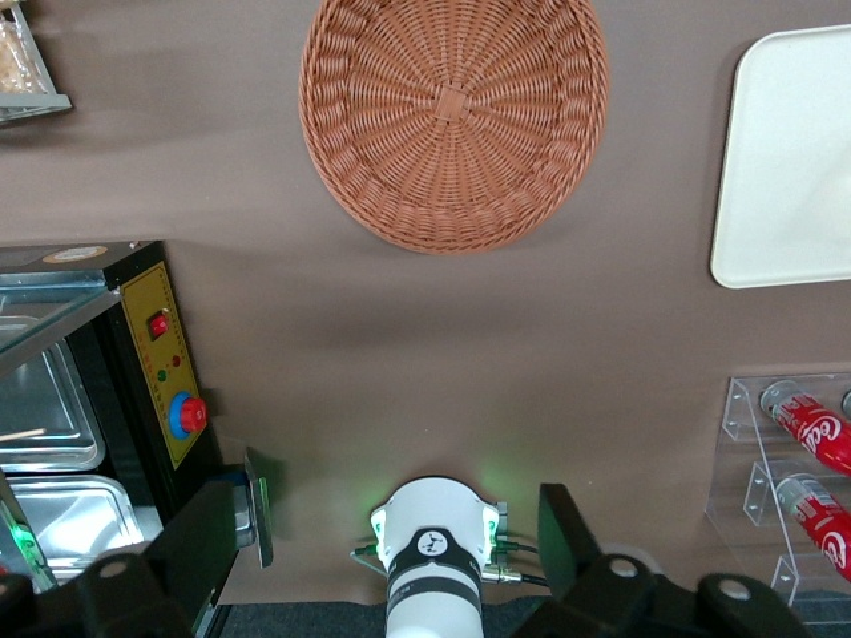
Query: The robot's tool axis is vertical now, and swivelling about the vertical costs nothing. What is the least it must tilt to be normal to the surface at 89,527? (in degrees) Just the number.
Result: 1
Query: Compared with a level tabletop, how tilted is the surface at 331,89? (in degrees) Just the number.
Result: 54
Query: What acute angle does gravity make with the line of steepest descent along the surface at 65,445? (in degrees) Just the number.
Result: 85
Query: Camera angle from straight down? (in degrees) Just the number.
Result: 24
